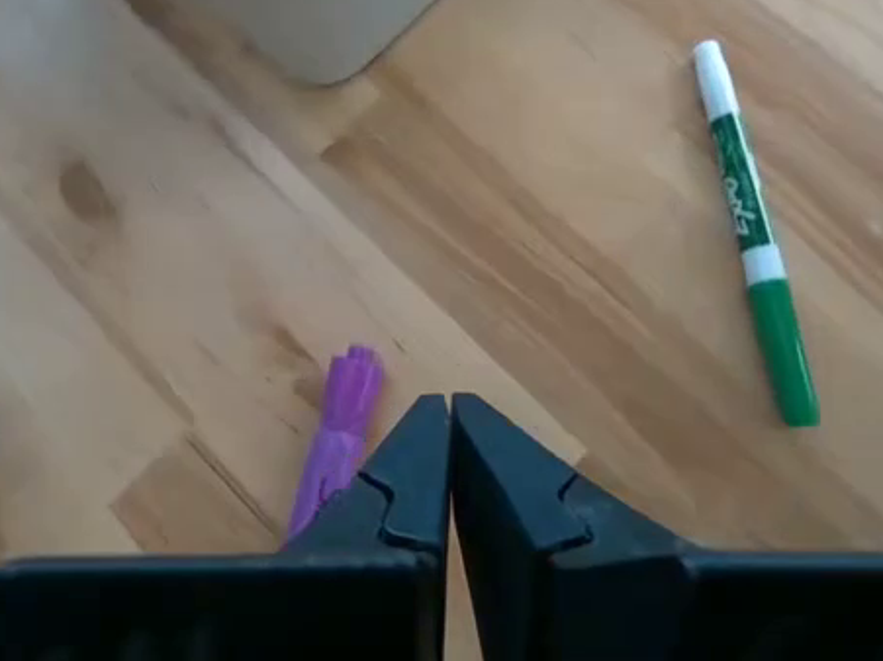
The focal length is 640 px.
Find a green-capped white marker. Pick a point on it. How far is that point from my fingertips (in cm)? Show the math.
Where the fingertips would meet: at (455, 418), depth ≈ 10.9 cm
Green-capped white marker: at (770, 300), depth ≈ 20.2 cm
Ahead = object depth − fingertip depth = 20.2 − 10.9 = 9.3 cm
Right of the fingertips ≈ 11.0 cm
Down from the fingertips ≈ -2.2 cm
Distance = √(ahead² + right² + down²) = √(9.3² + 11.0² + (-2.2)²) = 14.6 cm
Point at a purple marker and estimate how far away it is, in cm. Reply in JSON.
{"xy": [353, 384], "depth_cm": 20.8}
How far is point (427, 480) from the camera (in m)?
0.073
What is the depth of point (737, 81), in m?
0.229
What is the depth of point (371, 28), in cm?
24.9
